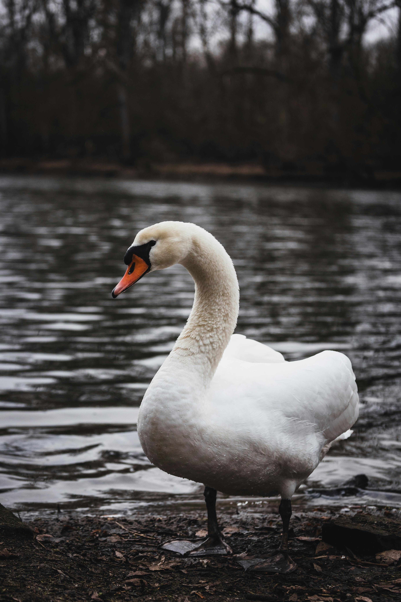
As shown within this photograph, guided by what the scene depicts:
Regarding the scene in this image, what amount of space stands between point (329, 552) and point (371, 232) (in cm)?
1473

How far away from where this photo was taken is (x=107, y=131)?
4116 centimetres

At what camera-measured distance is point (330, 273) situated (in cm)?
1203

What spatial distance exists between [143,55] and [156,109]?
3.40 metres

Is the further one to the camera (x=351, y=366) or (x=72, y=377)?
(x=72, y=377)

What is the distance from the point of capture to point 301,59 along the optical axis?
32.7 meters

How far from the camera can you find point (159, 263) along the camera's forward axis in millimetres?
3338

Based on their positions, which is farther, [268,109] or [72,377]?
[268,109]

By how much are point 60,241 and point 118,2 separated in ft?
97.4

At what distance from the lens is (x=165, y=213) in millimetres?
19594

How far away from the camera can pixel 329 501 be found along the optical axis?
433cm

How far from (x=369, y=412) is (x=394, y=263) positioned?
8.05 m

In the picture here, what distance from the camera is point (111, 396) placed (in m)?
5.79

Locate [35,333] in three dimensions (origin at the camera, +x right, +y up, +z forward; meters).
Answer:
(-1.89, -0.37, 7.55)

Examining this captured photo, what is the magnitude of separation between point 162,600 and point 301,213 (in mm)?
18985

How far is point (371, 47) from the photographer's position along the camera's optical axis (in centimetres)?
3575

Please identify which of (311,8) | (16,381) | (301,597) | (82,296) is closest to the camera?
(301,597)

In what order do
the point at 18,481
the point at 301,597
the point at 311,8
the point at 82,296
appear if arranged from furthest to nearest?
the point at 311,8
the point at 82,296
the point at 18,481
the point at 301,597

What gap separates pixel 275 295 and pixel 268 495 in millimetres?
6681

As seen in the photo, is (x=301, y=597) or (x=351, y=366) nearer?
(x=301, y=597)

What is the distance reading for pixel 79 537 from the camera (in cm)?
358

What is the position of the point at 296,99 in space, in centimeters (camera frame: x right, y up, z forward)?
(469, 980, 3206)

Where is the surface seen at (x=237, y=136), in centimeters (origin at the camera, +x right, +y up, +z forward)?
(207, 909, 3650)
